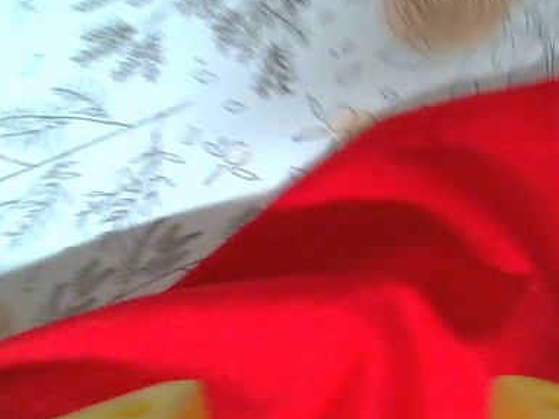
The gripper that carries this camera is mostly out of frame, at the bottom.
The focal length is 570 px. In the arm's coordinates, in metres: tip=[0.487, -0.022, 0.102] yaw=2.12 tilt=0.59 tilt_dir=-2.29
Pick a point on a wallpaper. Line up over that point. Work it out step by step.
Wallpaper: at (127, 34)
Where the gripper would land: (388, 349)
Offset right in the picture ≈ -0.093 m
Offset up in the picture ≈ 0.104 m
Picture right, in the arm's axes = (cos(yaw), sin(yaw)) = (cos(2.12), sin(2.12)) = (-0.522, 0.853)
Picture up, in the arm's axes = (-sin(yaw), cos(yaw)) = (-0.853, -0.522)
Move = offset right × picture right + offset up × picture up = -0.093 × (-0.522, 0.853) + 0.104 × (-0.853, -0.522) = (-0.040, -0.134) m
Target = tip + move = (0.487, -0.022) + (-0.040, -0.134) = (0.447, -0.156) m
Distance to move = √((-0.040)² + (-0.134)²) = 0.140 m
Already lined up (within 0.02 m)? 0.140 ≥ 0.02, so no
